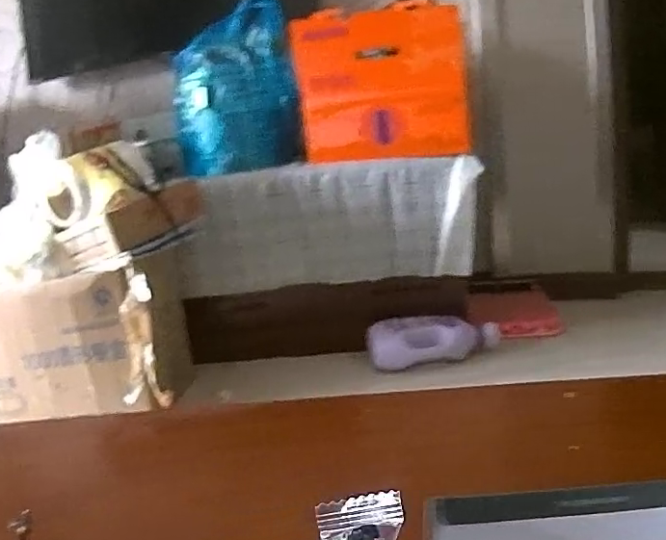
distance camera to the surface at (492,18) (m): 2.13
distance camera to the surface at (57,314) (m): 1.59
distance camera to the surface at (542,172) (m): 2.23
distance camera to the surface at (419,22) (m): 1.72
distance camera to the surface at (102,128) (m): 2.07
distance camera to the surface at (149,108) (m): 2.31
